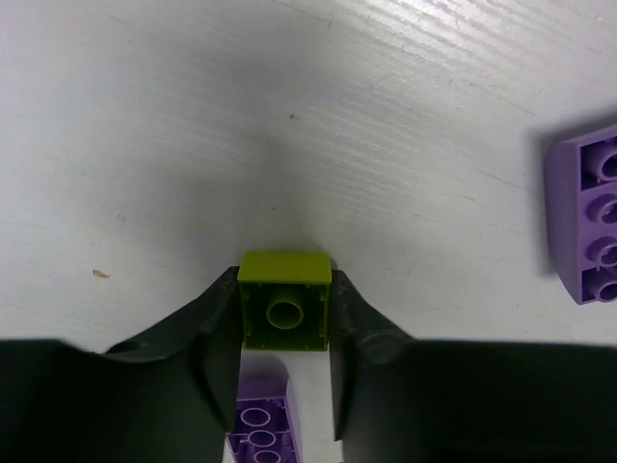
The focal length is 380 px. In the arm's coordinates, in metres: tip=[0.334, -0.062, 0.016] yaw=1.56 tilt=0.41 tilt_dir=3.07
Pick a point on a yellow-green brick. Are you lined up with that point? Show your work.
Yellow-green brick: at (285, 265)
Going straight down, the gripper lands at: (287, 277)
Gap right in the image: about 0.000 m
Gap up in the image: about 0.011 m
Image right, in the arm's axes = (cos(yaw), sin(yaw)) = (cos(1.56), sin(1.56)) = (0.011, 1.000)
Image up, in the arm's axes = (-sin(yaw), cos(yaw)) = (-1.000, 0.011)
Move = gap right * image right + gap up * image up = 0.000 * (0.011, 1.000) + 0.011 * (-1.000, 0.011) = (-0.011, 0.000) m
Target = tip + move = (0.334, -0.062) + (-0.011, 0.000) = (0.323, -0.062) m
Distance to move = sqrt((-0.011)^2 + 0.000^2) = 0.011 m
Lined up (within 0.02 m)? 0.011 < 0.02, so yes
